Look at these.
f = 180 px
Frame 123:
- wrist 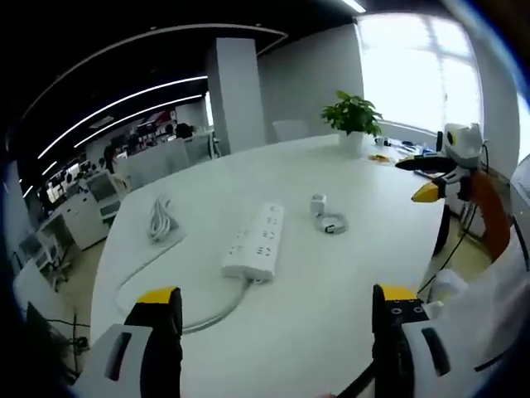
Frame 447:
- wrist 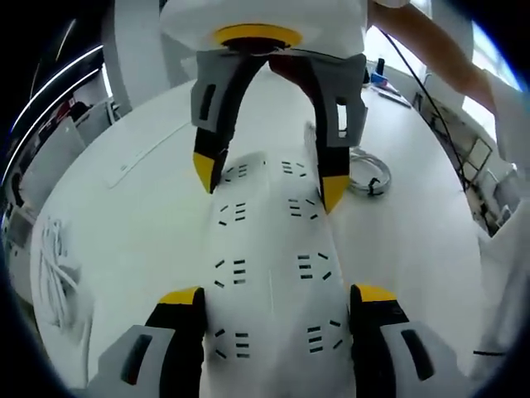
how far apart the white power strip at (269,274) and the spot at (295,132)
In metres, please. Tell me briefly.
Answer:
About 0.231 m.
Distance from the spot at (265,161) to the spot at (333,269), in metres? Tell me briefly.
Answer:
Best guess: 0.113 m.
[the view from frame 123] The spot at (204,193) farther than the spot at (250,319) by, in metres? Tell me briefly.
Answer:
About 0.407 m.
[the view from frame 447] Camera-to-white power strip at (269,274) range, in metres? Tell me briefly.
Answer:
Somewhere near 0.099 m.
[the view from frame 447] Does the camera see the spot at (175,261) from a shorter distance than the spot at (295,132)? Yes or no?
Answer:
yes
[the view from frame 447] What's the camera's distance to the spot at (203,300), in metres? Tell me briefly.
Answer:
0.091 m or so.
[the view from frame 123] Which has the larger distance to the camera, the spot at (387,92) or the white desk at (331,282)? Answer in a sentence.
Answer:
The spot at (387,92) sits farther back.
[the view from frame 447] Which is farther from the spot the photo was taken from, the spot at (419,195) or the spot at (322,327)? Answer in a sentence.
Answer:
The farther one is the spot at (419,195).
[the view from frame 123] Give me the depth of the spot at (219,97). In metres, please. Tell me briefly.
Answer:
Maybe 2.404 m.
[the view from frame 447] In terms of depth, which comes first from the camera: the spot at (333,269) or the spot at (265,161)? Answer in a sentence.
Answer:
The spot at (333,269) is closer.
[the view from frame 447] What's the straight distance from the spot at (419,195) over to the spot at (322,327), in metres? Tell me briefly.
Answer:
Estimated: 0.217 m.
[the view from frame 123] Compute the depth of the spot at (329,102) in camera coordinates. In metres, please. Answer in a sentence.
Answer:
It's about 2.328 m away.
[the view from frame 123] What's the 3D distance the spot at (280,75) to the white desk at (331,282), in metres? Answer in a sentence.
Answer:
It's about 3.773 m.
